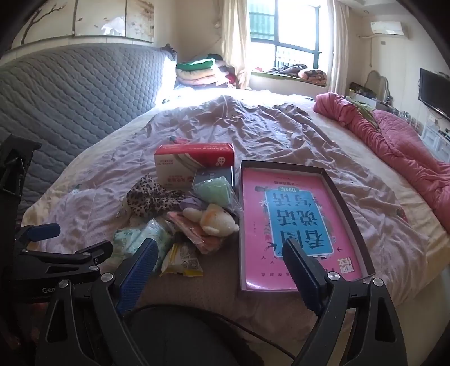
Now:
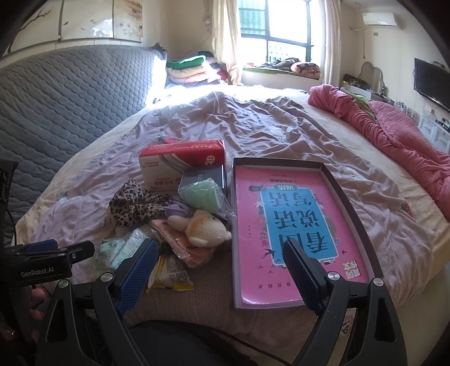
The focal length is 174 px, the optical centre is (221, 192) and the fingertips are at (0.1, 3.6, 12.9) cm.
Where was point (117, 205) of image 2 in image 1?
[134, 197]
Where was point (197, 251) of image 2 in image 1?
[210, 239]
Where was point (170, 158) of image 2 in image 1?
[183, 157]
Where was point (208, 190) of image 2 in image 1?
[221, 186]
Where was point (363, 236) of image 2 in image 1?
[358, 236]
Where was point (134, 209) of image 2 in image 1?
[150, 202]
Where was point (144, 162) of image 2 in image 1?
[159, 160]
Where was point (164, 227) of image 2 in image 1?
[179, 218]
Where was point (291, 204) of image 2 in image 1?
[293, 205]
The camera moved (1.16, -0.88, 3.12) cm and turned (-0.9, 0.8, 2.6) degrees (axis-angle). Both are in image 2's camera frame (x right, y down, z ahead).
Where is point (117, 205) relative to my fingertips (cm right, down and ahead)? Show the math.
In image 1: (134, 197)
Lens distortion: too large to triangulate
Estimated depth ≈ 25.1 cm
Right of the camera ≈ -17.2 cm
Down from the camera ≈ 2.1 cm
From the fingertips = (right, down, depth) - fingertips = (-17.2, 2.1, 25.1) - (0.1, 3.6, 12.9) = (-17.3, -1.5, 12.2) cm
Between the fingers? no
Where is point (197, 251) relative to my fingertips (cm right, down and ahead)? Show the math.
In image 1: (210, 239)
Lens distortion: too large to triangulate
Estimated depth ≈ 19.2 cm
Right of the camera ≈ -2.8 cm
Down from the camera ≈ 6.7 cm
From the fingertips = (right, down, depth) - fingertips = (-2.8, 6.7, 19.2) - (0.1, 3.6, 12.9) = (-2.9, 3.1, 6.3) cm
Between the fingers? no
